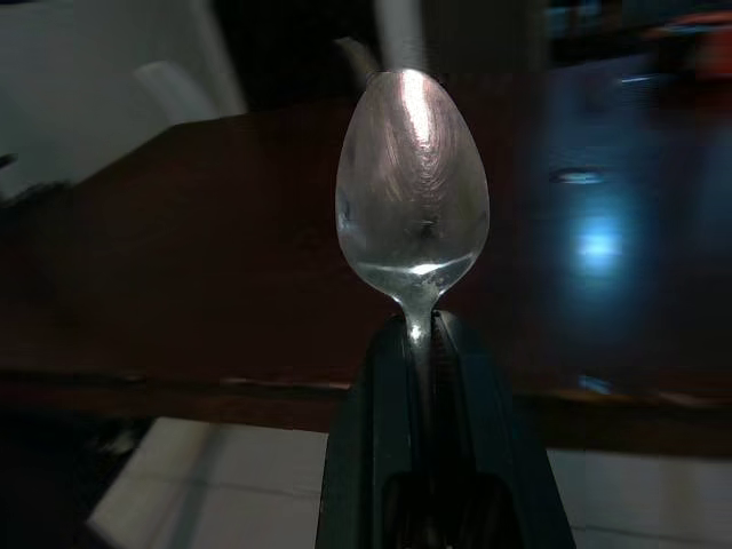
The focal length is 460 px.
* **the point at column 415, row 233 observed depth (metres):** 0.12
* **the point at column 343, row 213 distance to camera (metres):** 0.13
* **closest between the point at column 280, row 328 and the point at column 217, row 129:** point at column 280, row 328
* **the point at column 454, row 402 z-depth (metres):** 0.08
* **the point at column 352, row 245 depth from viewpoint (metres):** 0.13
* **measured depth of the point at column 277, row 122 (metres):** 0.90
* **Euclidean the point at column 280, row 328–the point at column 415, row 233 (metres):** 0.19
